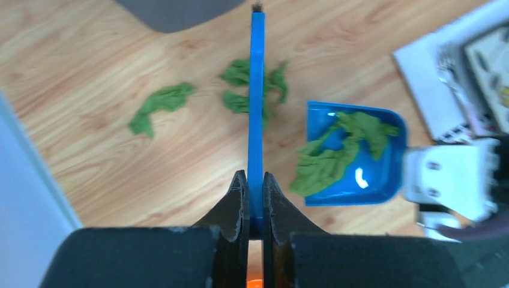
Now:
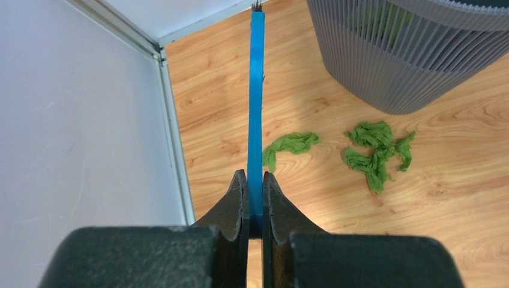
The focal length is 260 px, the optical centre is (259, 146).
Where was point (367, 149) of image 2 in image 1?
[245, 88]
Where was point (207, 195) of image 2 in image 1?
[81, 185]
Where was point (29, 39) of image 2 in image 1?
out of view
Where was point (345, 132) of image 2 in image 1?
[219, 75]
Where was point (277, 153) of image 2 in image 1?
[150, 116]
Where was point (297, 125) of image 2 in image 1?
[165, 77]
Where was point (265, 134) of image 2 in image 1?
[131, 97]
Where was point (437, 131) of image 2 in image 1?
[307, 55]
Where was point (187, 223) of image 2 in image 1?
[71, 222]
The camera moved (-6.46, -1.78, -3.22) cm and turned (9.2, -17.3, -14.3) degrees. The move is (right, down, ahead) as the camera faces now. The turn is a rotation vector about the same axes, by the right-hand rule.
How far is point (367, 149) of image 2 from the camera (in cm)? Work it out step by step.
In image 1: (245, 88)
Lens distortion: small
Corrected for the turn = (245, 88) rotated by (-9.2, 17.3, 14.3) degrees = (334, 138)
Disparity in x = 334 − 367 = -33 px
Pixels from centre = 334 − 259 = 75 px
Depth = (focal length × move right − pixels from centre × move ahead) / disparity = (260 × (-6.46) − 75 × (-3.22)) / (-33) = (-1679.6 − (-241.5)) / (-33) = -1438.1 / (-33) = 43.6 cm
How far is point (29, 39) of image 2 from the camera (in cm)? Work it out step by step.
In image 1: out of view, so can't triangulate
Depth ≈ 34.5 cm
